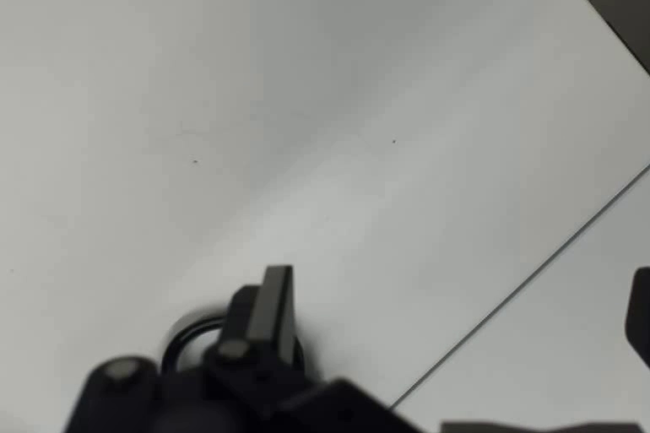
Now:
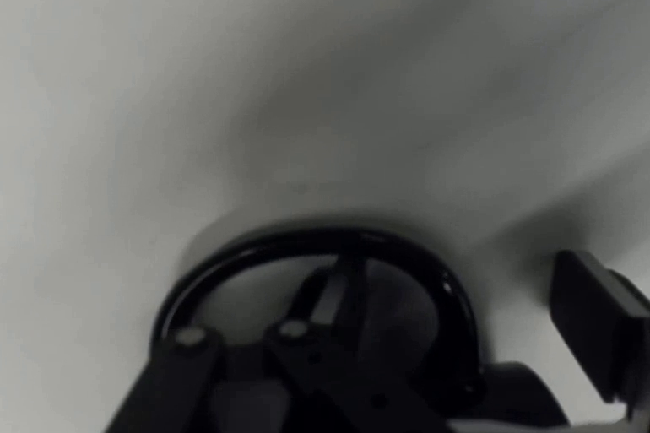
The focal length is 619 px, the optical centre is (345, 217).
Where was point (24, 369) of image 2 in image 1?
hidden
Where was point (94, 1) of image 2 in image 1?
[115, 255]
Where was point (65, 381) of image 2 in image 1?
hidden
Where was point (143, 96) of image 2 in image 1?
[138, 289]
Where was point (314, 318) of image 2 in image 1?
on the gripper
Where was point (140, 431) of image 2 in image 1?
on the gripper
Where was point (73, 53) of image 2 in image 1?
[108, 276]
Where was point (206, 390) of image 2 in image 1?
on the gripper
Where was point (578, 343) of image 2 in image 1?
on the gripper
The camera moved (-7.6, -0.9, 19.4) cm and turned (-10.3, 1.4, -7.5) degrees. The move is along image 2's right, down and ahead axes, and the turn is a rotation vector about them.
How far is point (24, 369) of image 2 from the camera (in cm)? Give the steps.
Match in image 1: hidden, so can't triangulate
Depth by eye ~ 16.9 cm
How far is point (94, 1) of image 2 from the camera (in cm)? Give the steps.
Match in image 1: (115, 255)
Lens distortion: small
Without the rotation = (115, 255) rotated by (10.3, -1.4, 7.5) degrees = (100, 111)
Parallax in y = 111 - 1 = 110 px
Pixels from centre = 111 - 217 = -106 px
Depth = (focal length * move down - pixels from centre * move ahead) / parallax = (619 * (-0.9) - (-106) * 19.4) / 110 = (-557.1 - (-2056.4)) / 110 = 1499.3 / 110 = 13.6 cm
